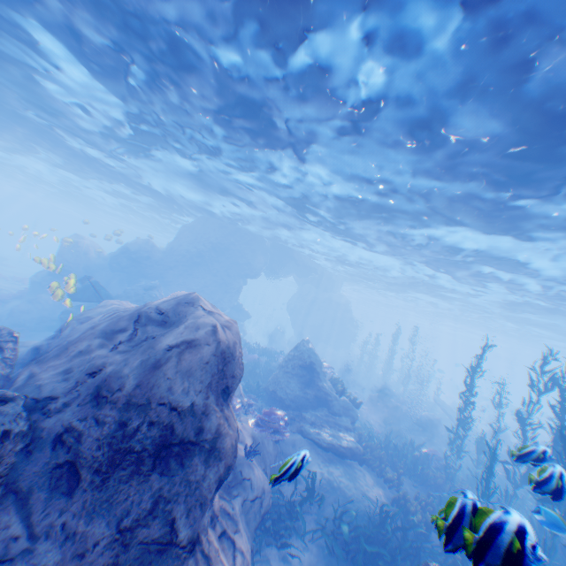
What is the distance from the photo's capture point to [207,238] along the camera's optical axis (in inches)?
1118

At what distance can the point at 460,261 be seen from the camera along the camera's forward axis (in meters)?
19.5

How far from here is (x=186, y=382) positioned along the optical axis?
4812mm

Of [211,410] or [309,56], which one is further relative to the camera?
[309,56]

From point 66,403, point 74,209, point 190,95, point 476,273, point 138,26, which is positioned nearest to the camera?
point 66,403

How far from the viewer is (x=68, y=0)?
828 centimetres

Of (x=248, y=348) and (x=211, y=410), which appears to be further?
(x=248, y=348)

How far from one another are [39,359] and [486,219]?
16.8 metres

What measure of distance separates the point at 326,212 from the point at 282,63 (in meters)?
10.6

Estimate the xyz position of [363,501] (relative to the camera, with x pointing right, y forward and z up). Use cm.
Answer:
(283, 989, -765)

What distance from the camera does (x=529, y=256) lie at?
15531mm

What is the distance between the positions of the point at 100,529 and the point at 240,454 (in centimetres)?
473

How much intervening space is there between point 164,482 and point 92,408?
1.58 meters

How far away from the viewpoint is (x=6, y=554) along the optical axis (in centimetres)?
346

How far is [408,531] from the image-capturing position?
948cm

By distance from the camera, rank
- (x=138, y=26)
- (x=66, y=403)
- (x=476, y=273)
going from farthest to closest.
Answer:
(x=476, y=273) > (x=138, y=26) > (x=66, y=403)

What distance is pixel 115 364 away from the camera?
189 inches

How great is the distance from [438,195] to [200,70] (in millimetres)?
10454

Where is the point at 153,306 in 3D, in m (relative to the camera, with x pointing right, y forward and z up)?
(-3.01, 6.57, -0.54)

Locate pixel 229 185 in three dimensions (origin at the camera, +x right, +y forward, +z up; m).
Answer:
(-3.54, 18.75, 6.47)

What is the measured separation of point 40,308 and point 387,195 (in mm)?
25721

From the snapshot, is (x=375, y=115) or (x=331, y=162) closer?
(x=375, y=115)

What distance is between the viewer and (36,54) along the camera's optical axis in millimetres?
11266
